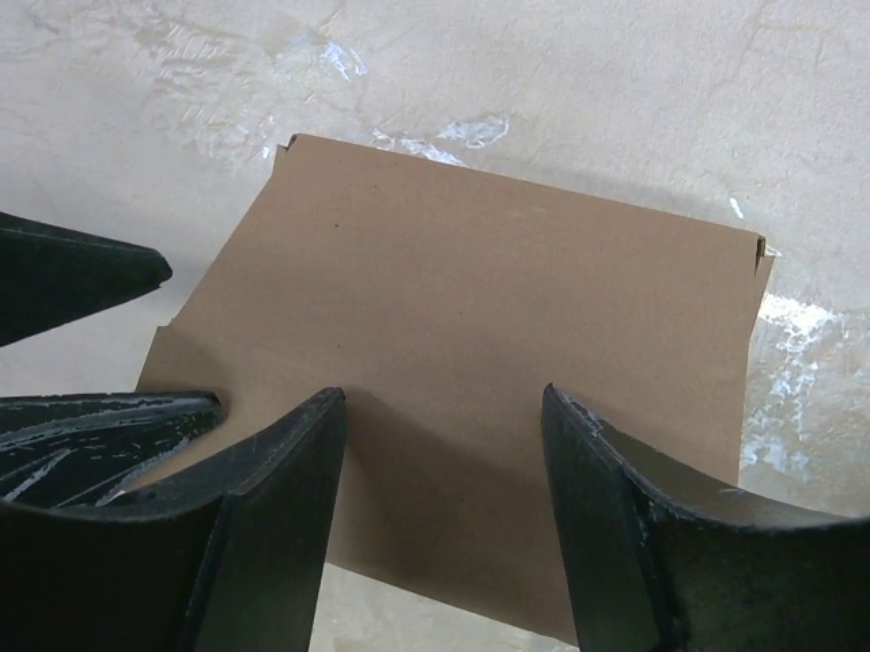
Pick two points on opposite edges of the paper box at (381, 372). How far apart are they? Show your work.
Physical span ≈ 17.2 cm
Endpoints: (172, 324), (737, 454)
Apparent span = √((737 − 172)² + (454 − 324)²) = 580 px
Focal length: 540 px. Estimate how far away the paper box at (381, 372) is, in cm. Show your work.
Depth = focal length × physical span ÷ apparent span = 540 × 17.2 ÷ 580 = 16.0 cm
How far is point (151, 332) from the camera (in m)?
0.284
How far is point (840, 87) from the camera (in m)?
0.215
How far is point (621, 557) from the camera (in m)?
0.081
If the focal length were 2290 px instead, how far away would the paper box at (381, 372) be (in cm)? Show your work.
Depth = focal length × physical span ÷ apparent span = 2290 × 17.2 ÷ 580 = 67.9 cm
